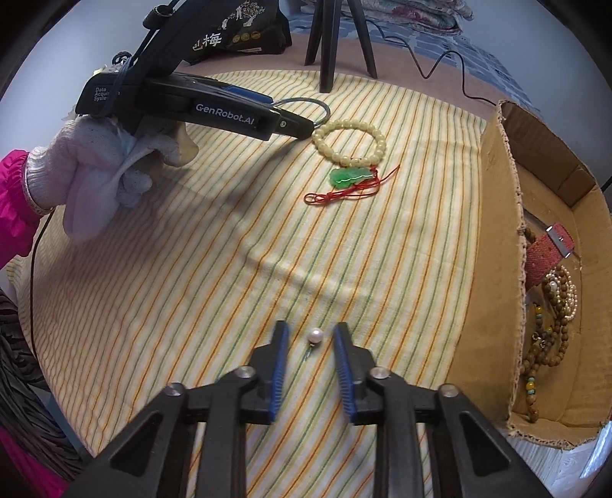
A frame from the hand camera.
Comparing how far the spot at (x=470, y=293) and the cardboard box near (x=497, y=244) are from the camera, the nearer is the cardboard box near (x=497, y=244).
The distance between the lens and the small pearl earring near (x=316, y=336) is 11.8 cm.
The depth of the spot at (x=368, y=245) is 13.6 cm.
